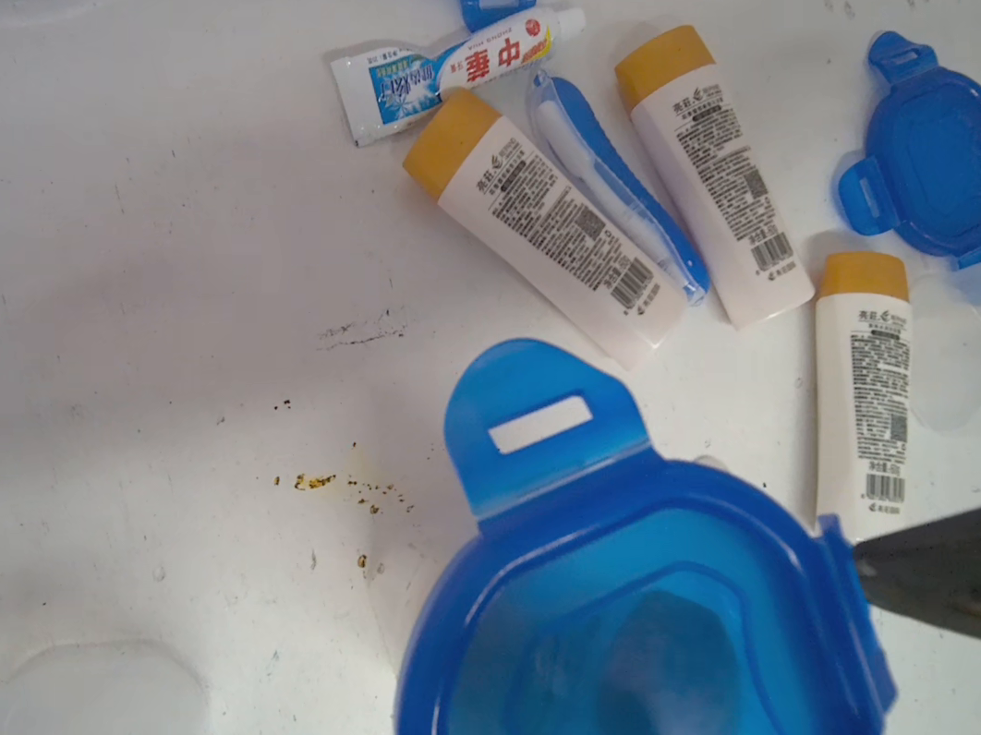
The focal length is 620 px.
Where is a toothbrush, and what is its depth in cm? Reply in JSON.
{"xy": [614, 184], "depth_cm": 25.7}
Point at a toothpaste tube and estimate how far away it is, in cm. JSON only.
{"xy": [454, 71], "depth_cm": 24.3}
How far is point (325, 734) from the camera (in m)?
0.23
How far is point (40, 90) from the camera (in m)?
0.23
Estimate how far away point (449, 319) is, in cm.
25.1
